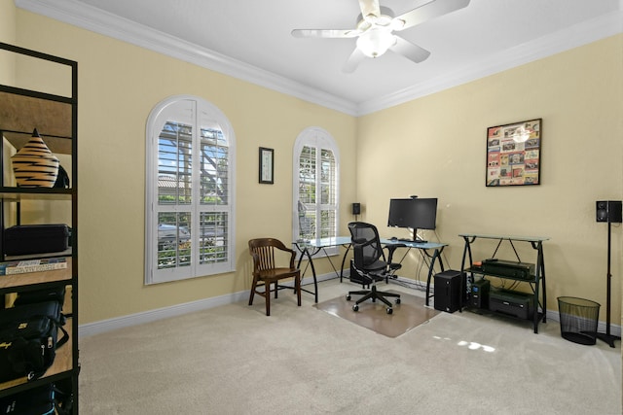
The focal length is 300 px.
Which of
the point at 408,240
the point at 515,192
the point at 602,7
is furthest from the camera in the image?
the point at 408,240

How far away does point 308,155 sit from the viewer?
4723mm

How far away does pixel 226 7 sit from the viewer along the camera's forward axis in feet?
9.08

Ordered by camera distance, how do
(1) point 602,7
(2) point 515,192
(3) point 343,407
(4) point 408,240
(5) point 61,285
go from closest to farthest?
1. (5) point 61,285
2. (3) point 343,407
3. (1) point 602,7
4. (2) point 515,192
5. (4) point 408,240

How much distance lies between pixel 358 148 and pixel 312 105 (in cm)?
122

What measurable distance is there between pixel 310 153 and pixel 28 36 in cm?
331

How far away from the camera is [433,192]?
438 cm

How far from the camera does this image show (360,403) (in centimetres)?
191

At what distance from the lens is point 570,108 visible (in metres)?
3.17

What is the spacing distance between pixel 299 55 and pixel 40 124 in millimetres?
2781

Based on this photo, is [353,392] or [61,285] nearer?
[61,285]

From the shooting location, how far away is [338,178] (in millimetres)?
5207

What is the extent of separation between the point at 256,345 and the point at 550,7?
13.3 ft

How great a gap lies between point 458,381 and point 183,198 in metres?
3.12

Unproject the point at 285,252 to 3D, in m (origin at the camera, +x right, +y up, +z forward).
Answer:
(-0.38, -0.66, 4.39)

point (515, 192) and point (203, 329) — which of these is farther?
point (515, 192)

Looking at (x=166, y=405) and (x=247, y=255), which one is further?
(x=247, y=255)

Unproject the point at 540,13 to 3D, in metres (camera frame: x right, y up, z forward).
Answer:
(2.16, 1.83, 2.81)

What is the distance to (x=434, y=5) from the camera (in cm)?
213

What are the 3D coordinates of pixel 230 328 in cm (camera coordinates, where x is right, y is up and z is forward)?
(-82, -123, 302)

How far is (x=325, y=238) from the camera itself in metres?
4.81

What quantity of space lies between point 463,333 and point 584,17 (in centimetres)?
328

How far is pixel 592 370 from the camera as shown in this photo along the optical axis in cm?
228
